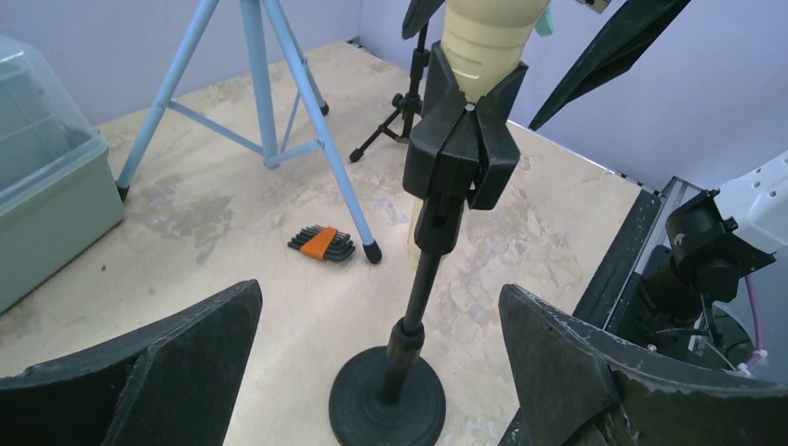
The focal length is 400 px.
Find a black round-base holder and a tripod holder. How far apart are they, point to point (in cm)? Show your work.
Black round-base holder: at (403, 423), depth ≈ 35.8 cm
Tripod holder: at (387, 401), depth ≈ 36.0 cm
Offset across the image ≈ 2.4 cm
Depth offset = 36.0 - 35.8 = 0.2 cm
Straight-line distance = sqrt(offset across the image^2 + depth offset^2) = sqrt(2.4^2 + 0.2^2) = 2.4 cm
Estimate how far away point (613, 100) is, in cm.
68.4
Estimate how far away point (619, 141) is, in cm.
71.3
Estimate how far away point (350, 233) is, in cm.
52.0
